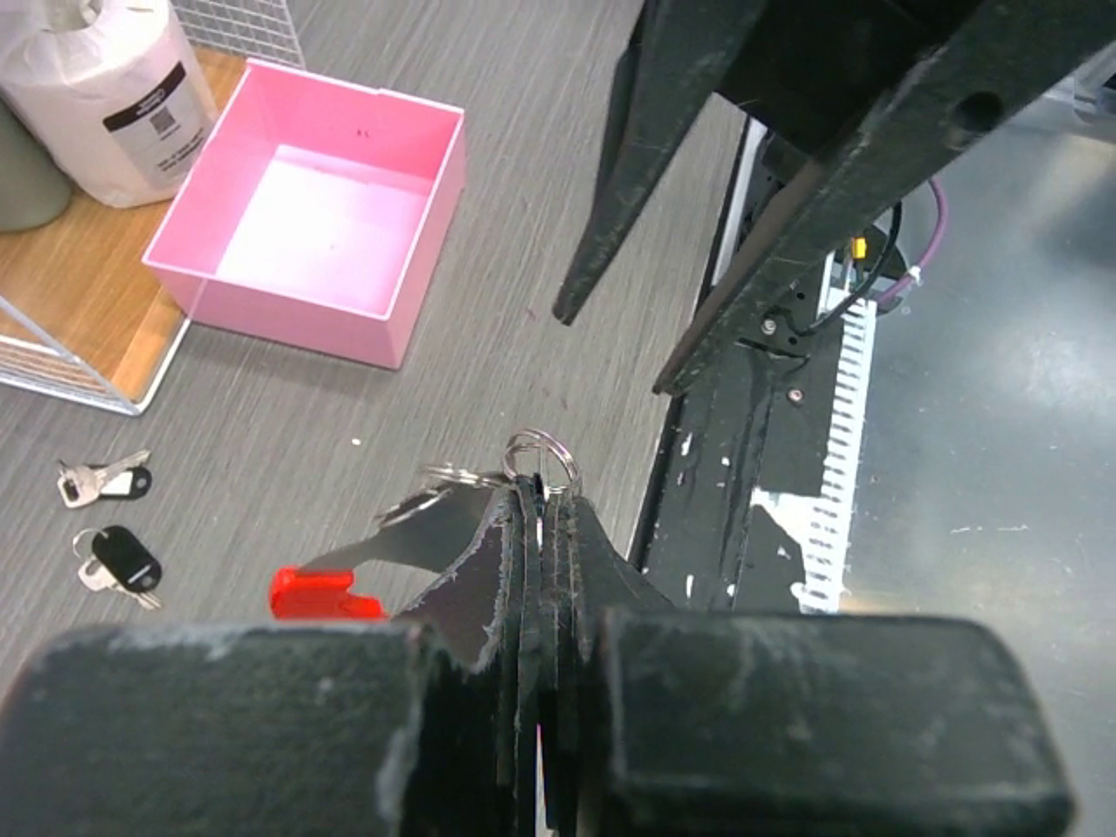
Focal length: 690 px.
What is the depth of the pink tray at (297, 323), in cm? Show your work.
Actual size ≈ 17.9 cm
Opposite edges: (274, 340), (338, 81)
Size in the image = √((338 - 274)² + (340 - 81)²) = 267 px
Distance = focal length × actual size / size in the image = 690 × 17.9 / 267 = 46.3 cm
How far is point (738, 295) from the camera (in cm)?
14.7
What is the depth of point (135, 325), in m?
0.45
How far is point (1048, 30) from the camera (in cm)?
10.9
